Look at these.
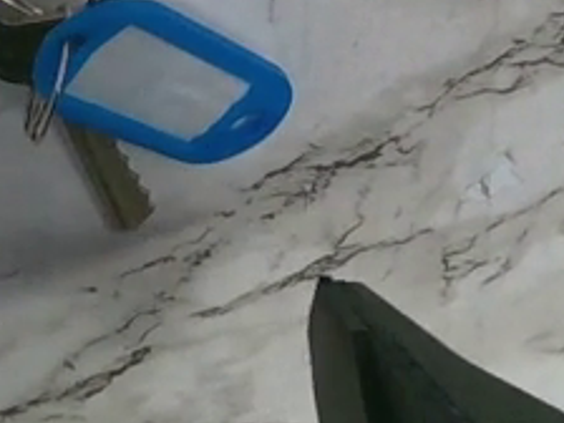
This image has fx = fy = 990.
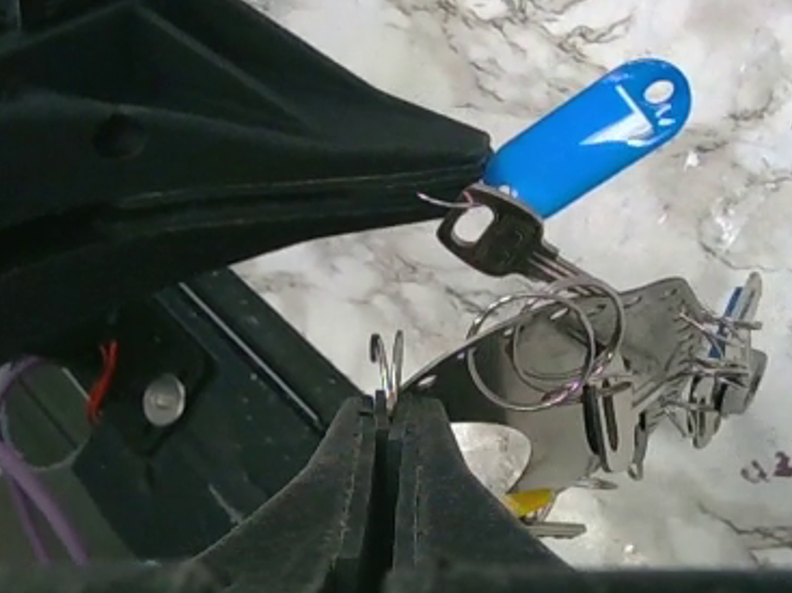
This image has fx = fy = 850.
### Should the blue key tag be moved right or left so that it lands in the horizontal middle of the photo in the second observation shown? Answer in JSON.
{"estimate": "left"}

